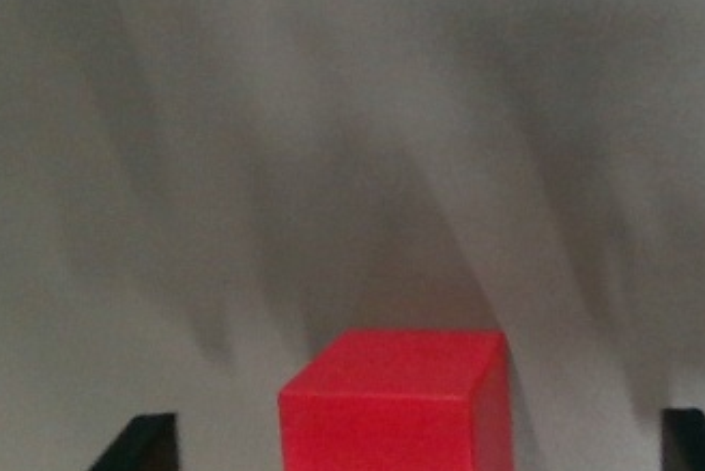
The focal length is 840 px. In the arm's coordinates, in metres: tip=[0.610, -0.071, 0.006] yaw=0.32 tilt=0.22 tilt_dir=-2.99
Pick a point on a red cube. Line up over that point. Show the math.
Red cube: at (396, 441)
Going straight down, the gripper lands at: (421, 426)
Error right in the image ~ 0.003 m
Error up in the image ~ 0.009 m
Image right, in the arm's axes = (cos(yaw), sin(yaw)) = (cos(0.32), sin(0.32)) = (0.949, 0.315)
Image up, in the arm's axes = (-sin(yaw), cos(yaw)) = (-0.315, 0.949)
Move = error right * image right + error up * image up = 0.003 * (0.949, 0.315) + 0.009 * (-0.315, 0.949) = (0.000, 0.009) m
Target = tip + move = (0.610, -0.071) + (0.000, 0.009) = (0.610, -0.062) m
Distance to move = sqrt(0.000**2 + 0.009**2) = 0.009 m
Lined up to begin with (within 0.02 m)? 0.009 < 0.02, so yes
